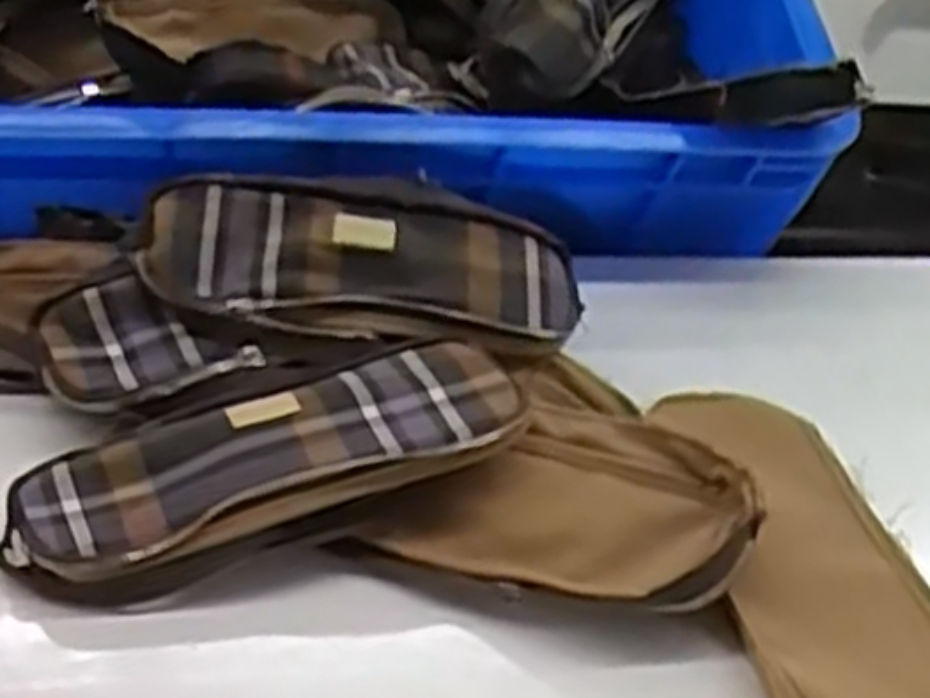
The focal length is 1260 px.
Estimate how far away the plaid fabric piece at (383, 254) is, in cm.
52.7
